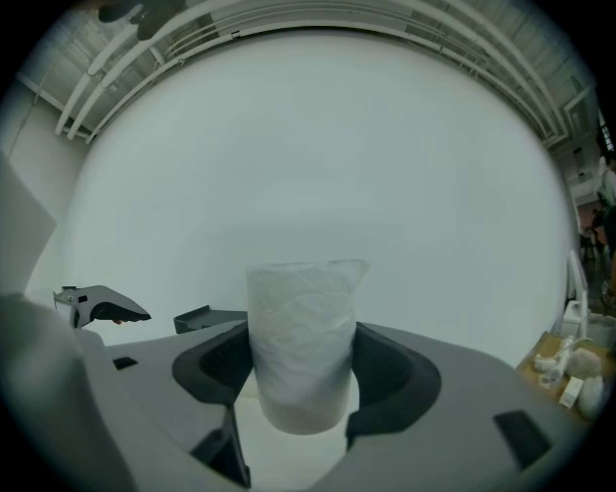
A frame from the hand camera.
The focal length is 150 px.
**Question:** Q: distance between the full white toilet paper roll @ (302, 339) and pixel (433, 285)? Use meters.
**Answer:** Approx. 0.323 m

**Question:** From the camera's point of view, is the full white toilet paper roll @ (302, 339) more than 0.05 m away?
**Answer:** Yes

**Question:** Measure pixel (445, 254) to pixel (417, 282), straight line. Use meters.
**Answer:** Approx. 0.100 m

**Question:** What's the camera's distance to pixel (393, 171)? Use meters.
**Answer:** Approx. 0.288 m

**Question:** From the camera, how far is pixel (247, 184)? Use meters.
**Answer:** Approx. 0.283 m

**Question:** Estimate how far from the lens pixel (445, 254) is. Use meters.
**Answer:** Approx. 0.265 m

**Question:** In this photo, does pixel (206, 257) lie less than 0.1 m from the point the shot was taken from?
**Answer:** No

